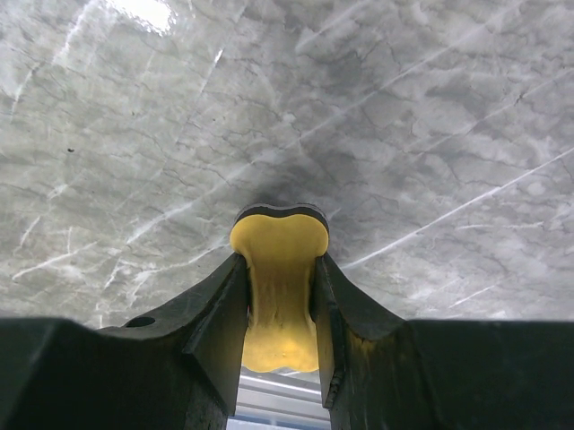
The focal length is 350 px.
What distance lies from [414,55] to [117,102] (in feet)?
0.347

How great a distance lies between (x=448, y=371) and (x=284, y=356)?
0.124m

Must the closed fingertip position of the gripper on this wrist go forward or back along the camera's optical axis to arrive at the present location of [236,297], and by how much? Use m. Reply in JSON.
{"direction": "back", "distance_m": 0.041}

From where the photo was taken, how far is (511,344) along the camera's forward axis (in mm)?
33

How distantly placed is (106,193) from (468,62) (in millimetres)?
151

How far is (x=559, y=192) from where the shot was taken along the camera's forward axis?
0.169 m

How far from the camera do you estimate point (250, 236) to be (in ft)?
0.420

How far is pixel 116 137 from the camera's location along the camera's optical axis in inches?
5.21

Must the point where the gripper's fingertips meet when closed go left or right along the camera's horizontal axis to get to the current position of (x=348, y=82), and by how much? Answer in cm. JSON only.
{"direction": "right", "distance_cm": 2.5}

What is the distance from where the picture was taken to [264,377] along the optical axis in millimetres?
259

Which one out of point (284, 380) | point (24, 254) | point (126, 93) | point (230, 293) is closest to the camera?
point (230, 293)

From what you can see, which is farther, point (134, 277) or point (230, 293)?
point (134, 277)

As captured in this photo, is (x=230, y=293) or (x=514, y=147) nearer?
(x=230, y=293)

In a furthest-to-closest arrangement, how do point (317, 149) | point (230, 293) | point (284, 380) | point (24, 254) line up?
point (284, 380) → point (24, 254) → point (317, 149) → point (230, 293)

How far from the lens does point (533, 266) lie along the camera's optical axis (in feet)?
0.670

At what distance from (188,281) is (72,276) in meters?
0.058

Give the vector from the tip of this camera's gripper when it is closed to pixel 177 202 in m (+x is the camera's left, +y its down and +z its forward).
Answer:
(0.046, -0.023, 0.005)

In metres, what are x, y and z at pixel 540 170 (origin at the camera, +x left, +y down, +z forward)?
(-0.112, -0.019, 0.159)

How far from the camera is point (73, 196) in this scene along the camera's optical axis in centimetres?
14.8

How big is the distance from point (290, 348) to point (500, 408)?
0.123 meters

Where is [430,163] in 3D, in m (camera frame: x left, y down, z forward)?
(-0.059, -0.021, 0.152)

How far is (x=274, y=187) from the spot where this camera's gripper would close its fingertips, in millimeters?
30

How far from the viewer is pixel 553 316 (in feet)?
0.798

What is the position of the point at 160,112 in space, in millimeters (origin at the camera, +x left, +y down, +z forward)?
(49, -37, 128)

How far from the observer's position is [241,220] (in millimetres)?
127

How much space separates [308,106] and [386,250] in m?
0.091

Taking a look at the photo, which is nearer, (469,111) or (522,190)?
(469,111)
